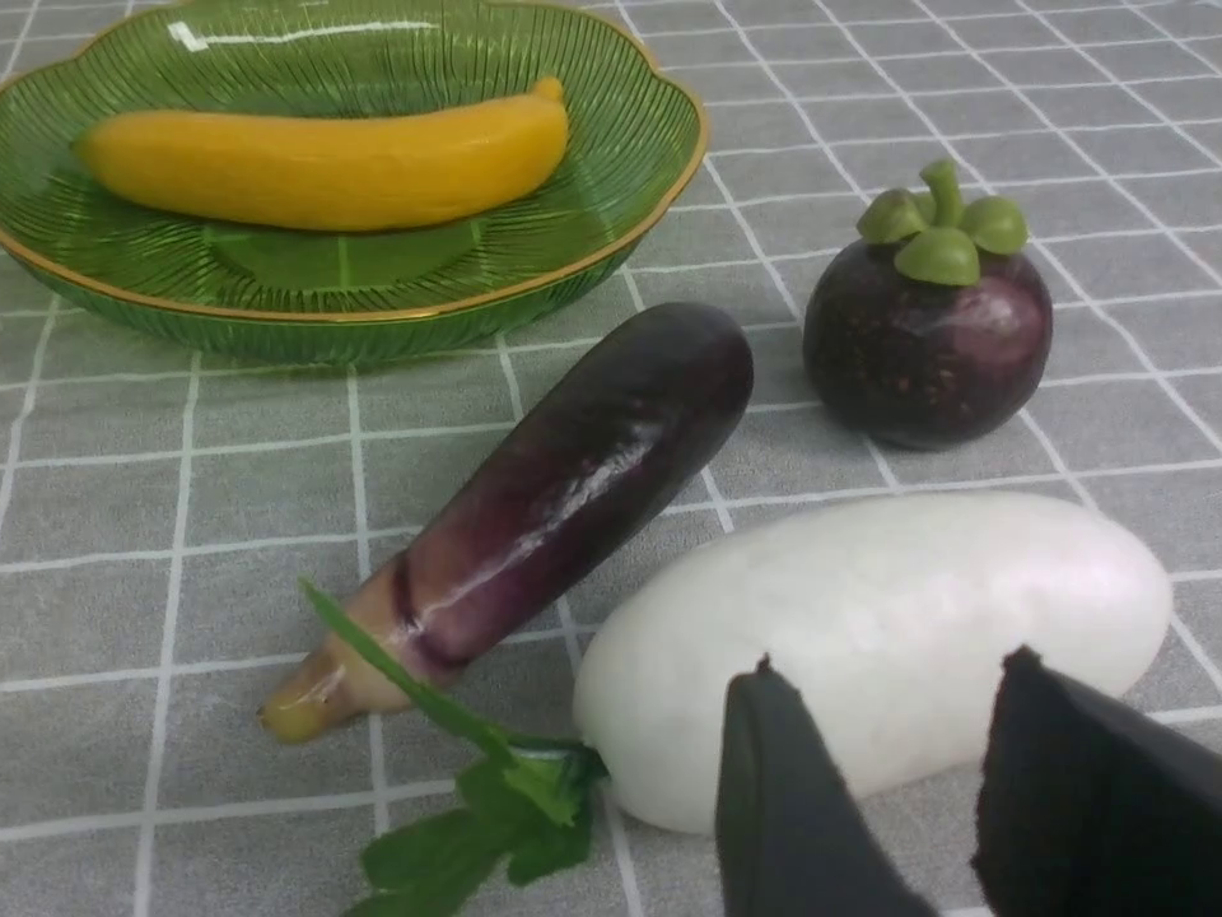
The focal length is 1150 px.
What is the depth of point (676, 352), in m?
0.302
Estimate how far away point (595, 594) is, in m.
0.288
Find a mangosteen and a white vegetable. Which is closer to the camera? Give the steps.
Mangosteen: at (926, 331), depth ≈ 29.7 cm
White vegetable: at (876, 637), depth ≈ 21.2 cm
Depths: 21.2 < 29.7
Answer: white vegetable
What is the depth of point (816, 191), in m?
0.433
